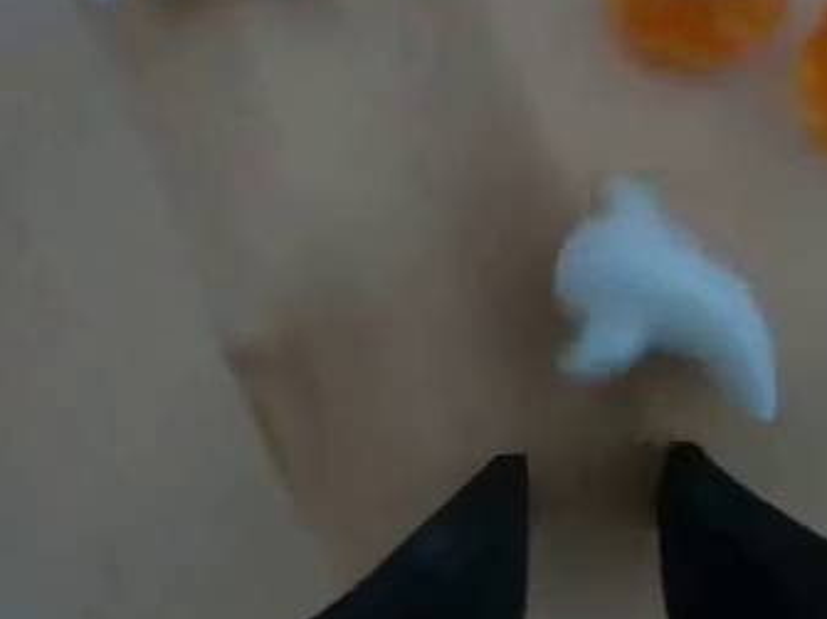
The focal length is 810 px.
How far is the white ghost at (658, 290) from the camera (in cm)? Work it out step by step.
True size ≈ 2.5 cm
Edges: (556, 268), (761, 313)
Apparent size = √((761 − 556)² + (313 − 268)²) = 210 px
Depth = focal length × true size / apparent size = 810 × 2.5 / 210 = 9.6 cm
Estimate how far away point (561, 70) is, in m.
0.098
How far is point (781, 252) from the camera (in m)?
0.098
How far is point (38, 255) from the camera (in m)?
0.106
